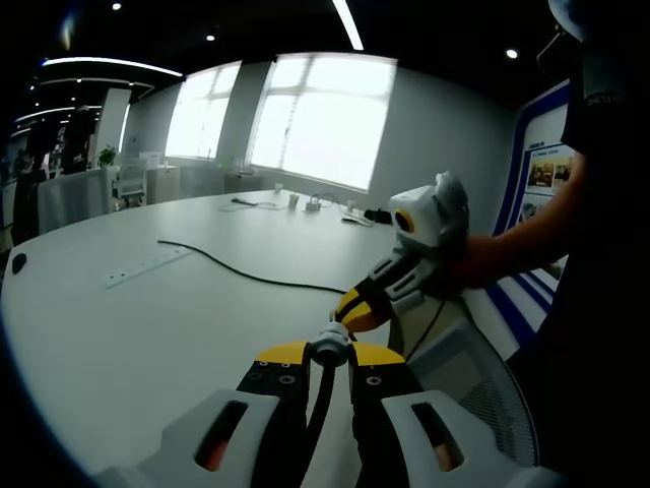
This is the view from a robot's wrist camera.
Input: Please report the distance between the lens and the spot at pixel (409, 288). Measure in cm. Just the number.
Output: 20.2
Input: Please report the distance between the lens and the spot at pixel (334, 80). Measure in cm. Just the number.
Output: 216.7
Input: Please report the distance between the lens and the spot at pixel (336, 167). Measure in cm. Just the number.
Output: 247.4
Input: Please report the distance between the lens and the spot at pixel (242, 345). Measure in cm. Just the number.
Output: 31.7
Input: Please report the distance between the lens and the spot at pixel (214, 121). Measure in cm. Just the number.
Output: 288.3
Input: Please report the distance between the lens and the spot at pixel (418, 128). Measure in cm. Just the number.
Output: 196.1
